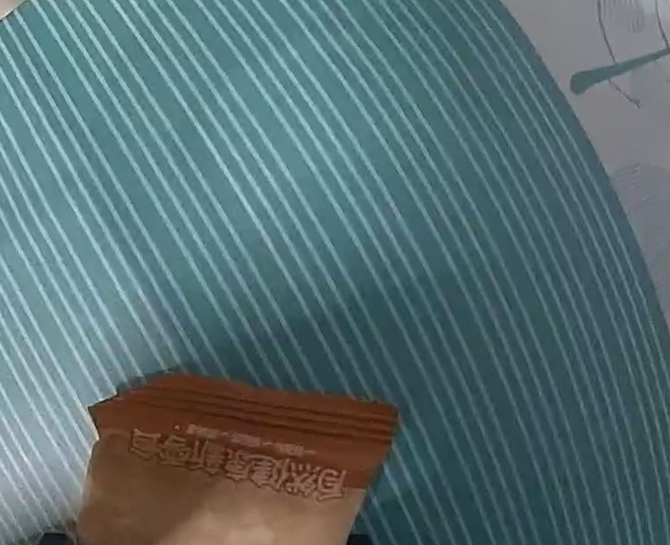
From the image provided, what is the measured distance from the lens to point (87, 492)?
0.10m

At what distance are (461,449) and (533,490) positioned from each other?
2.2cm

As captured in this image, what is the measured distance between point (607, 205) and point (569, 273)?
21 millimetres

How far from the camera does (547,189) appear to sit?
0.12 metres

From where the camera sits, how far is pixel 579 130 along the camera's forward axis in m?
0.12

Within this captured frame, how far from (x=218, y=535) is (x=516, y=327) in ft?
0.26

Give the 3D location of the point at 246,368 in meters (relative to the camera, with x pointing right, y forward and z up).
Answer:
(-0.019, 0.113, -0.020)

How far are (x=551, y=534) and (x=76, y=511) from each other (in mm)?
116

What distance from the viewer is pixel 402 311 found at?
0.380 feet

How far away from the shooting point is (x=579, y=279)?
120mm

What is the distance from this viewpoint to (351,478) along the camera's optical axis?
104mm

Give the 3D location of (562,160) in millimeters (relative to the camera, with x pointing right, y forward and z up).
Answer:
(54, 121, 28)

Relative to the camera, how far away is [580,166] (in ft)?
0.40

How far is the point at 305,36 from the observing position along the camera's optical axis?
0.385ft

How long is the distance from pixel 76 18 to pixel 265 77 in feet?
0.16

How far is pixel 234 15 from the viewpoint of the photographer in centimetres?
11.7

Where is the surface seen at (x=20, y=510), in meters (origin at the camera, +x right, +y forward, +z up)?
(-0.075, 0.107, -0.056)

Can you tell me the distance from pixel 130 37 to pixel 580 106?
0.11 meters
